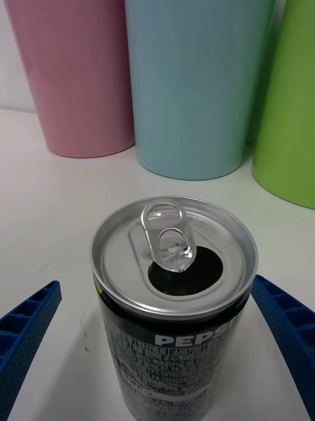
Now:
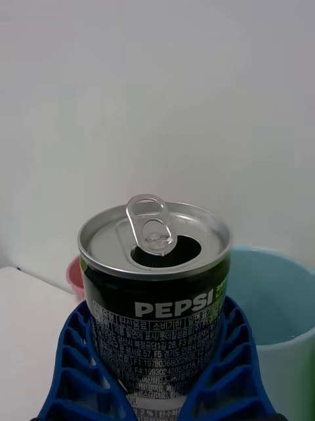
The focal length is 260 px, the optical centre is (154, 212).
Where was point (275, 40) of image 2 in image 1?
out of view
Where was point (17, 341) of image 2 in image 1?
out of view
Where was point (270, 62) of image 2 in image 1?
out of view
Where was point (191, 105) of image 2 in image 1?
out of view
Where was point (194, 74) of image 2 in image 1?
out of view
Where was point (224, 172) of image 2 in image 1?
out of view
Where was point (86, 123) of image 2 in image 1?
out of view
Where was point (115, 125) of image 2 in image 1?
out of view
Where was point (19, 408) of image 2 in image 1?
out of view
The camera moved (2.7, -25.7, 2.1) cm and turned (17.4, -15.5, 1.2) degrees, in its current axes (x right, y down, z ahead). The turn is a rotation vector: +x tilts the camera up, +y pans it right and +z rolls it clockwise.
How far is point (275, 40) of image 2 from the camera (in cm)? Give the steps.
Match in image 1: out of view, so can't triangulate
Depth by eye ≈ 25.1 cm
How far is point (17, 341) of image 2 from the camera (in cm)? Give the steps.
Match in image 1: out of view, so can't triangulate
Depth by eye ≈ 56.4 cm
